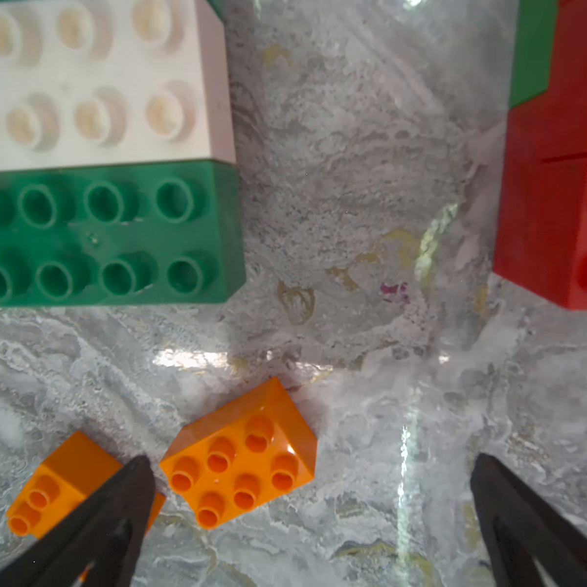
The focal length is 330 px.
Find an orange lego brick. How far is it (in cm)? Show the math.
Pixel: (242, 455)
Opposite edges: (177, 492), (305, 422)
Apparent span = √((305 − 177)² + (492 − 422)²) = 146 px
True span ≈ 5.1 cm
Depth = focal length × true span ÷ apparent span = 330 × 5.1 ÷ 146 = 11.5 cm
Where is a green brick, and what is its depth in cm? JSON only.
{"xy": [118, 235], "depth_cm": 8.0}
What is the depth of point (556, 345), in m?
0.12
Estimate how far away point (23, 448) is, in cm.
14.7
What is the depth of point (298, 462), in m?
0.12
